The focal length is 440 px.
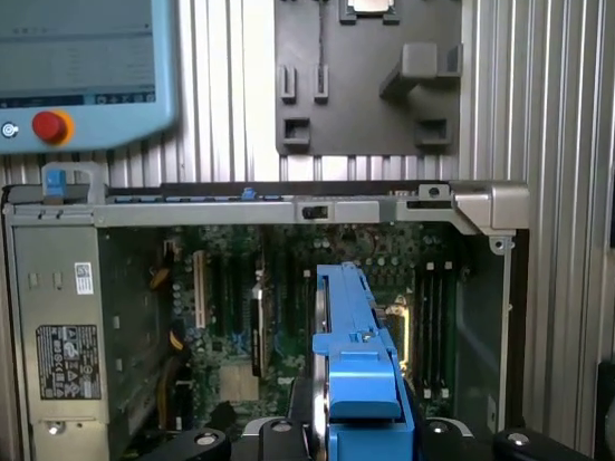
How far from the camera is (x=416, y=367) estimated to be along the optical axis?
505mm

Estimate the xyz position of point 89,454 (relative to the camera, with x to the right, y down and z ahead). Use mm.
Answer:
(-183, 189, 373)

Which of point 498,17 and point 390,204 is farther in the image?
point 498,17

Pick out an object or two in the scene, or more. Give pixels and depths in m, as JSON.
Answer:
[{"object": "teach pendant", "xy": [60, 54], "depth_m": 0.462}, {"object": "red button", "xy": [49, 127], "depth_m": 0.442}]

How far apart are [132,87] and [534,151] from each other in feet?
1.48

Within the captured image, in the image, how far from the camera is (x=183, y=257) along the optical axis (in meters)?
0.50

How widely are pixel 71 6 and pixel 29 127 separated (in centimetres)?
13.6

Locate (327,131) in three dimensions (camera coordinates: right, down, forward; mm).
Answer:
(23, -112, 495)

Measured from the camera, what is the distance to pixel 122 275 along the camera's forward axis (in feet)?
1.28

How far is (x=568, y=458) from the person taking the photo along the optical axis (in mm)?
97

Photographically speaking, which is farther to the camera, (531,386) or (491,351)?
(531,386)

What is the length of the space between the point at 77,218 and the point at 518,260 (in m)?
0.34

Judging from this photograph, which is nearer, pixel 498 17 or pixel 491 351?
pixel 491 351

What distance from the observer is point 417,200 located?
0.35 m

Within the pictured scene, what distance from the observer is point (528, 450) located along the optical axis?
100 mm

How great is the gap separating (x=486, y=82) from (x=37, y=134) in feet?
1.58

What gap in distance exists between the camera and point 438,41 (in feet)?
1.58

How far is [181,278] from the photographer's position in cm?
49.9
